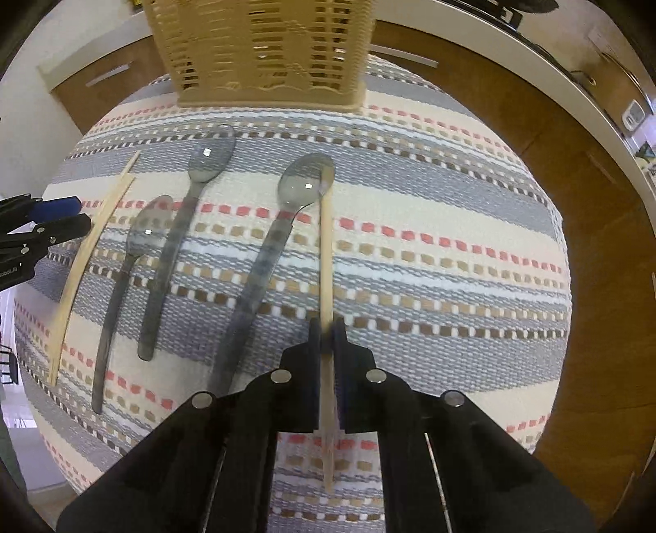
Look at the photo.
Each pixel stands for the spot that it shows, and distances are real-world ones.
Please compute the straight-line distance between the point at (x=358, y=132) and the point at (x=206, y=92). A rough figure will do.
0.15 m
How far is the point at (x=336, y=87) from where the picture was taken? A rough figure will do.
0.16 m
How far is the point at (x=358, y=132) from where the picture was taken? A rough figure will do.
0.18 m
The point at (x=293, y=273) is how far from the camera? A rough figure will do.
0.14 m
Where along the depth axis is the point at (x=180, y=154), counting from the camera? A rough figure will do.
0.17 m
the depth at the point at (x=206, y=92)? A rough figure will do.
0.17 m
